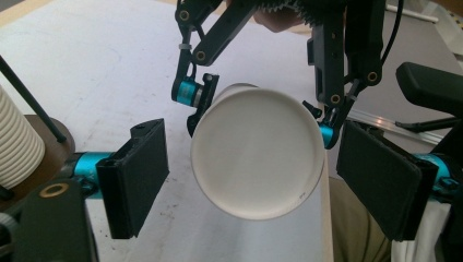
Q: To grasp the paper cup at (x=258, y=150), what opening width is needed? A rough figure will do.
A: The physical width of the paper cup at (x=258, y=150) comes out to 0.05 m.
